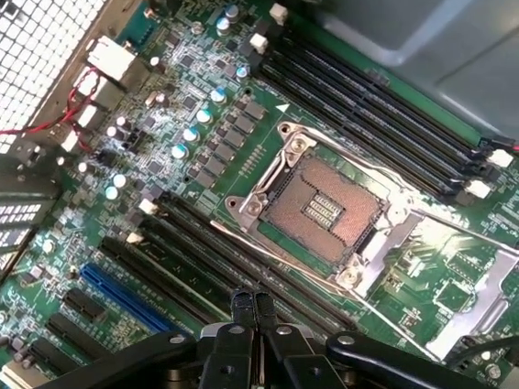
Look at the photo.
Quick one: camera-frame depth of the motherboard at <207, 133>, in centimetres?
22.5
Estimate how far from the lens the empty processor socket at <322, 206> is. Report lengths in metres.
0.217
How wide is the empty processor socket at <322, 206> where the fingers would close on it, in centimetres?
5.8
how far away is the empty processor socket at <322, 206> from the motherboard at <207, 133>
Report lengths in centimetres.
8.3
